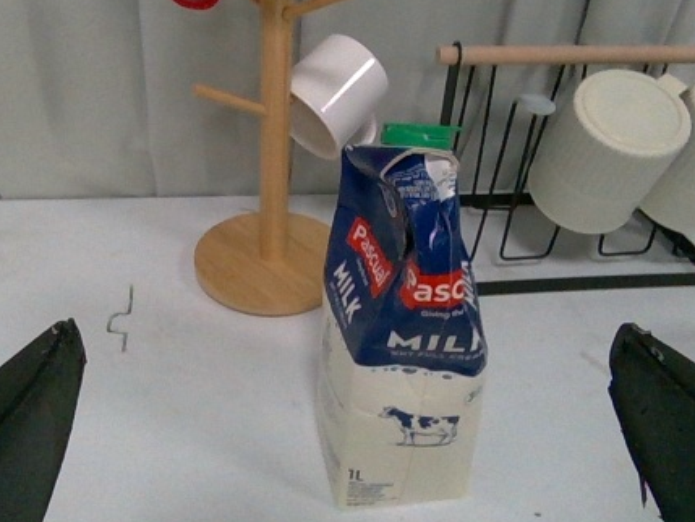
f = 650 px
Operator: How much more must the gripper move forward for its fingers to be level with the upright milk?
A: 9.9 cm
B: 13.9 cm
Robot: B: 13.9 cm
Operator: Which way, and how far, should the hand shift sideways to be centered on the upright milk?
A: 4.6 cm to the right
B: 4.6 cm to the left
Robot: A: 4.6 cm to the right
